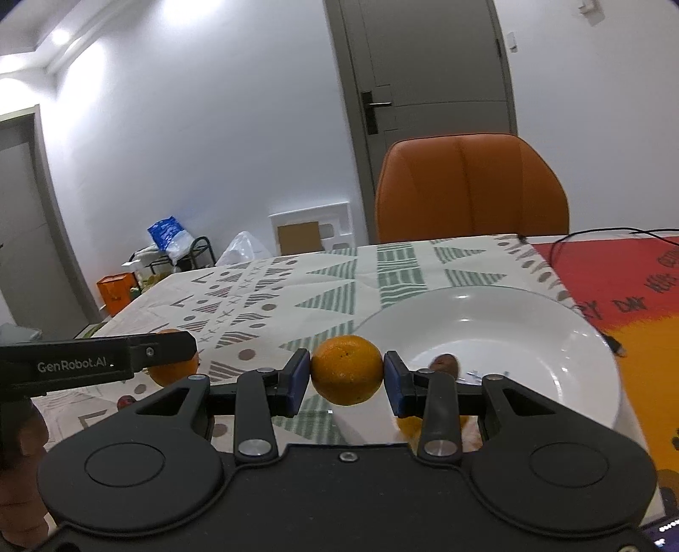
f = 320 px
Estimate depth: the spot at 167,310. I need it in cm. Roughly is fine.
44 centimetres.

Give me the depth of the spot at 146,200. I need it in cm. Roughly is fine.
182 centimetres.

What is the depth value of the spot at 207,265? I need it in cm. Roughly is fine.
193 centimetres.

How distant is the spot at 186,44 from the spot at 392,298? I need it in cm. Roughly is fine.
202 centimetres.

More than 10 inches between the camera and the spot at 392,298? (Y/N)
Y.

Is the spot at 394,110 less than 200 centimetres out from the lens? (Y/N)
Y.

